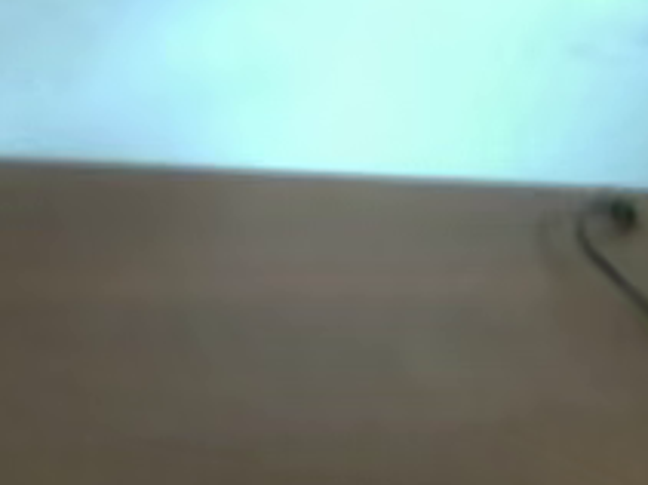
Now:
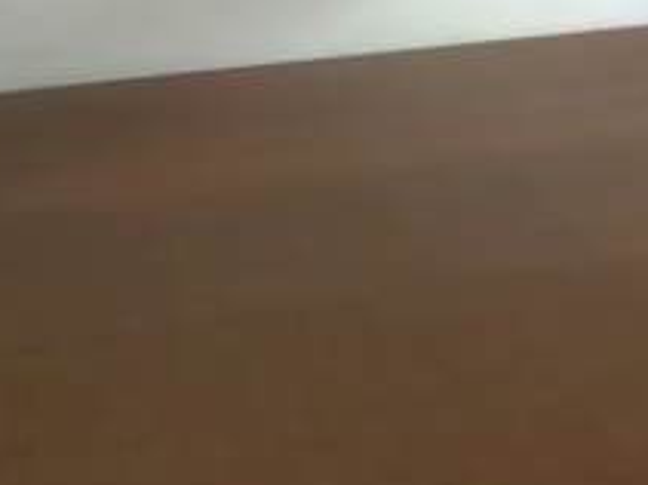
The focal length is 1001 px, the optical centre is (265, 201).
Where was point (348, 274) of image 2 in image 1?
[5, 416]
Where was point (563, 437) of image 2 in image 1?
out of view
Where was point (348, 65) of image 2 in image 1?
[54, 174]
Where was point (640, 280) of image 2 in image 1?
[263, 452]
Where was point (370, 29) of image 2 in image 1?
[81, 140]
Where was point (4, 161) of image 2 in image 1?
out of view
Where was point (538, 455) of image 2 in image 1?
out of view
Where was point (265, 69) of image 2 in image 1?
out of view
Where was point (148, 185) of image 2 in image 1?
out of view
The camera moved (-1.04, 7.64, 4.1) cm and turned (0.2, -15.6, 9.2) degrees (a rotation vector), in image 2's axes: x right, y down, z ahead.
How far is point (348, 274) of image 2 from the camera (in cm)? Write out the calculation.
Match in image 1: (5, 416)
Lens distortion: small
Corrected for the turn = (5, 416) rotated by (-0.2, 15.6, -9.2) degrees = (319, 430)
Disparity in y = 430 - 274 = 156 px
Pixels from centre = 430 - 201 = 229 px
Depth = (focal length * move down - pixels from centre * move ahead) / disparity = (1001 * 7.64 - 229 * 4.1) / 156 = (7647.64 - 938.9) / 156 = 6708.74 / 156 = 43.0 cm
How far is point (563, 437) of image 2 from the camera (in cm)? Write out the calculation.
Match in image 1: out of view, so can't triangulate
Depth by eye ~ 34.0 cm
